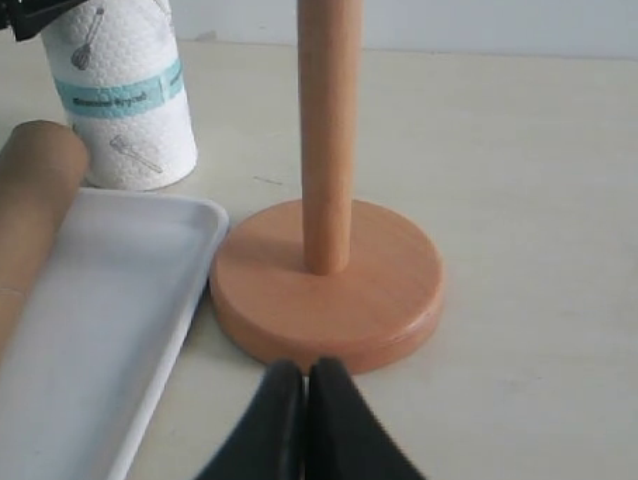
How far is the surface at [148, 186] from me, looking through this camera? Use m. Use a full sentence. The distance between the camera and the surface at [148, 186] comes out to 0.470 meters.
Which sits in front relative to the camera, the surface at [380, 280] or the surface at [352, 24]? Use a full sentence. When the surface at [380, 280] and the surface at [352, 24] are compared by distance to the camera, the closer is the surface at [352, 24].
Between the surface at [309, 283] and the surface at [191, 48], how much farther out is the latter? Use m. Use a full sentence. Behind the surface at [309, 283], at a greater camera distance, sits the surface at [191, 48], by 0.311 meters.
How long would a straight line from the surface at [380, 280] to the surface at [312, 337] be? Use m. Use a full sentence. Measured in 3D, the distance from the surface at [380, 280] to the surface at [312, 337] is 0.053 meters.
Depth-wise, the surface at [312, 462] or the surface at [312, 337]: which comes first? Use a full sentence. Looking at the surface at [312, 462] and the surface at [312, 337], the camera sits closer to the surface at [312, 462].
